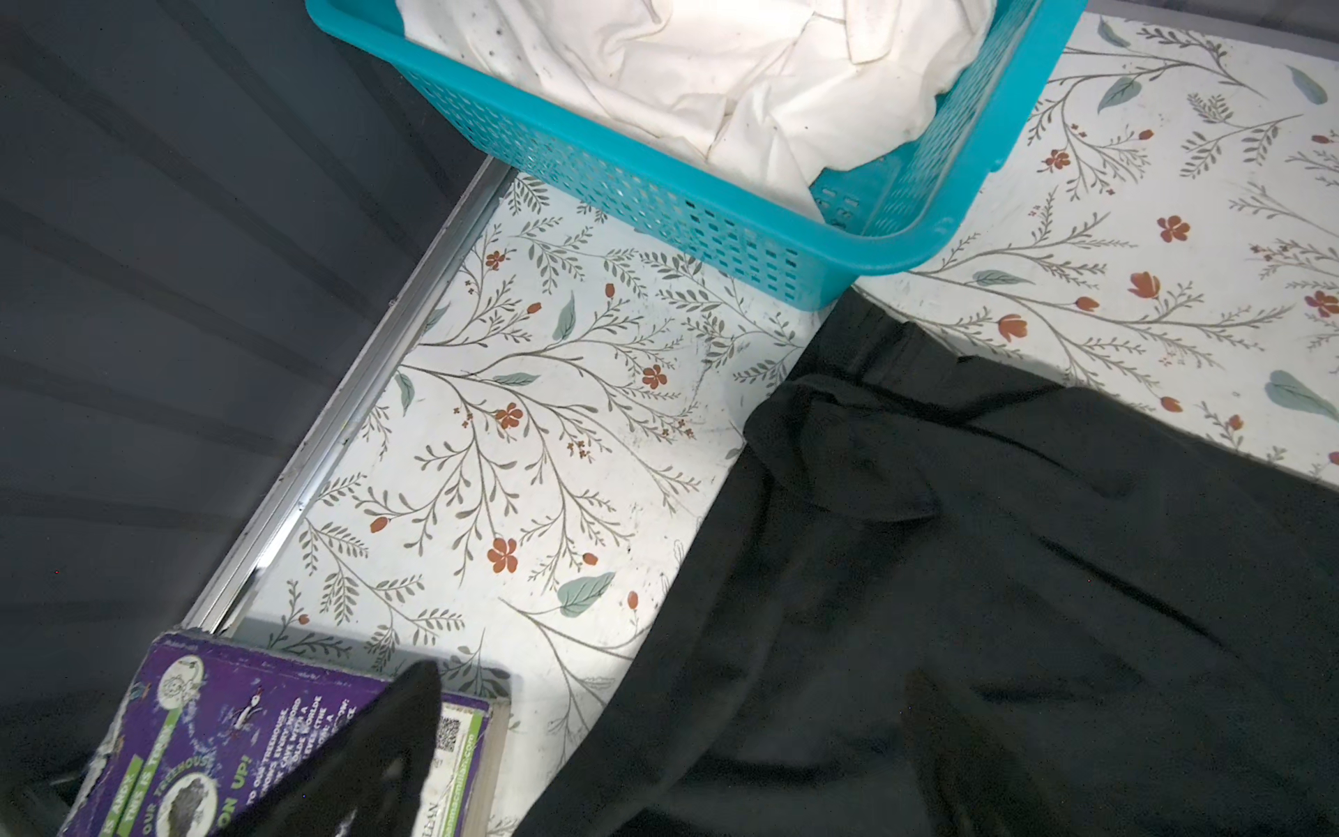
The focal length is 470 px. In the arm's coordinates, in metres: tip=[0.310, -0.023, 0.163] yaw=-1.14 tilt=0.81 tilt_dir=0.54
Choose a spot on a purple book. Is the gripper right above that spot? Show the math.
Purple book: pixel (225, 713)
Where the gripper would land: (699, 634)
Offset right in the image ≈ -0.234 m
Offset up in the image ≈ -0.033 m
Image right, in the arm's axes = (cos(yaw), sin(yaw)) = (cos(-1.14), sin(-1.14)) = (0.418, -0.909)
Image up, in the arm's axes = (-sin(yaw), cos(yaw)) = (0.909, 0.418)
Move = offset right × image right + offset up × image up = -0.234 × (0.418, -0.909) + (-0.033) × (0.909, 0.418) = (-0.128, 0.199) m
Target = tip + move = (0.310, -0.023) + (-0.128, 0.199) = (0.182, 0.176) m
Length of the move = √((-0.128)² + 0.199²) = 0.237 m
Lined up (within 0.02 m)? 0.237 ≥ 0.02, so no
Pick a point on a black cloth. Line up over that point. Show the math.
Black cloth: pixel (955, 515)
Where the gripper would land: (699, 634)
Offset right in the image ≈ 0.127 m
Offset up in the image ≈ 0.051 m
Image right, in the arm's axes = (cos(yaw), sin(yaw)) = (cos(-1.14), sin(-1.14)) = (0.418, -0.909)
Image up, in the arm's axes = (-sin(yaw), cos(yaw)) = (0.909, 0.418)
Move = offset right × image right + offset up × image up = 0.127 × (0.418, -0.909) + 0.051 × (0.909, 0.418) = (0.099, -0.094) m
Target = tip + move = (0.310, -0.023) + (0.099, -0.094) = (0.409, -0.117) m
Length of the move = √(0.099² + (-0.094)²) = 0.137 m
Lined up before the move (within 0.02 m)? 0.137 ≥ 0.02, so no
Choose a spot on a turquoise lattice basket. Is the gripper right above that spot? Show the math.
Turquoise lattice basket: pixel (969, 134)
Where the gripper would land: (699, 634)
Offset right in the image ≈ 0.111 m
Offset up in the image ≈ 0.169 m
Image right, in the arm's axes = (cos(yaw), sin(yaw)) = (cos(-1.14), sin(-1.14)) = (0.418, -0.909)
Image up, in the arm's axes = (-sin(yaw), cos(yaw)) = (0.909, 0.418)
Move = offset right × image right + offset up × image up = 0.111 × (0.418, -0.909) + 0.169 × (0.909, 0.418) = (0.200, -0.030) m
Target = tip + move = (0.310, -0.023) + (0.200, -0.030) = (0.510, -0.053) m
Length of the move = √(0.200² + (-0.030)²) = 0.202 m
Lined up (within 0.02 m)? 0.202 ≥ 0.02, so no
